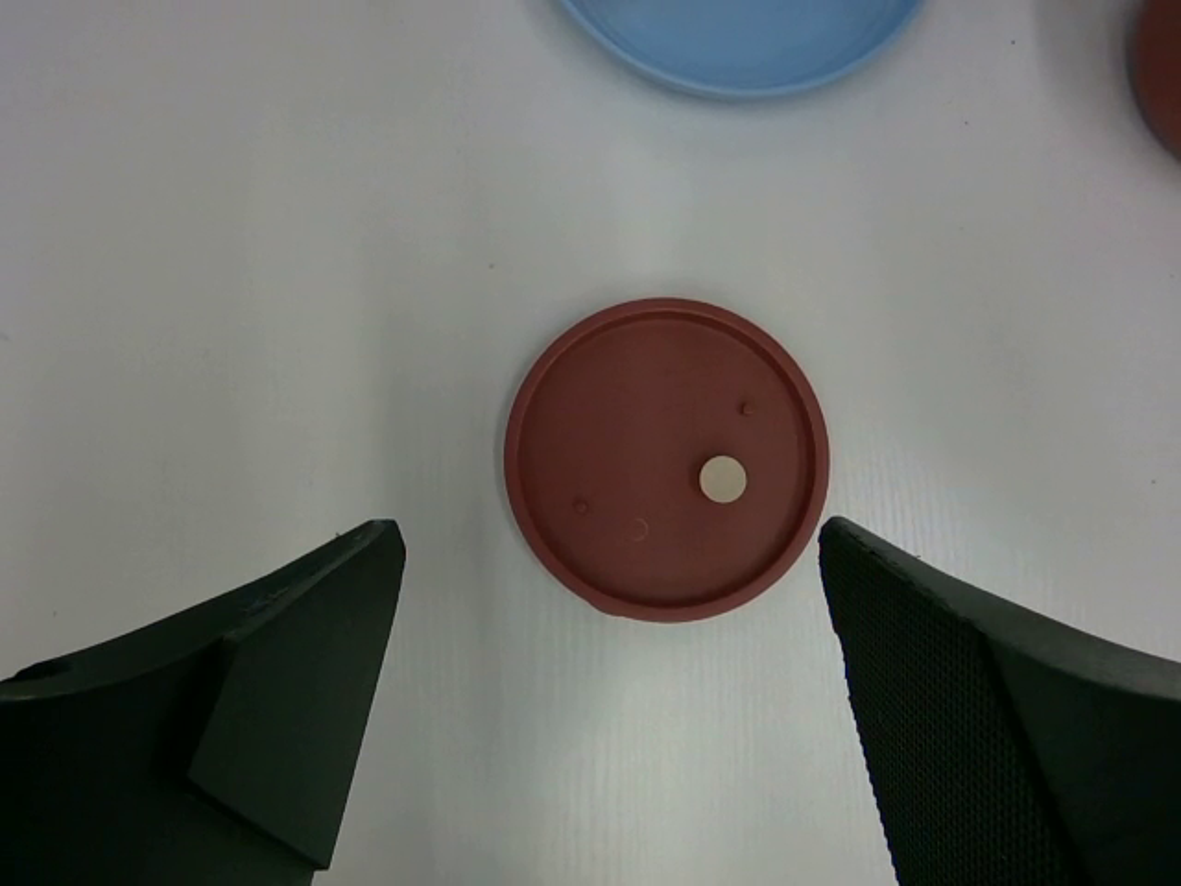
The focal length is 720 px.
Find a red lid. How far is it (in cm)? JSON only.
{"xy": [661, 530], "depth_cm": 32.2}
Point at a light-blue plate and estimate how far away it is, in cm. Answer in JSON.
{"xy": [703, 47], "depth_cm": 34.7}
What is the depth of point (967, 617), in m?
0.09
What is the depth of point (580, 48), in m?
0.35
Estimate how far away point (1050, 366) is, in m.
0.34
